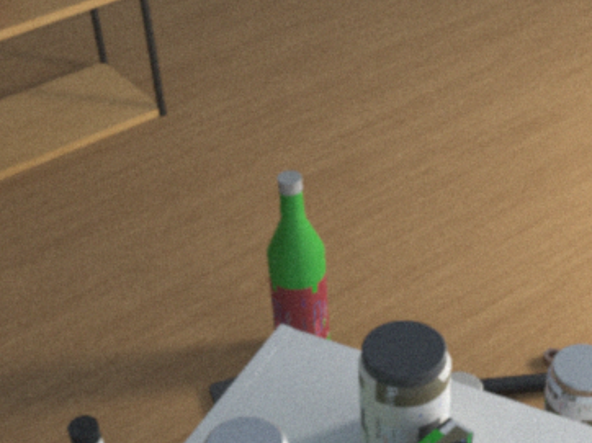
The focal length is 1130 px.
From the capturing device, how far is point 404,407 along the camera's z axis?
1.00 metres

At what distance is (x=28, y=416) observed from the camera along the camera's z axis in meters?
1.52

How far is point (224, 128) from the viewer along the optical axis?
207.5 centimetres

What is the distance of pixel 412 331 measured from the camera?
1.04 m

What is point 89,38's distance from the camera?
238.4cm
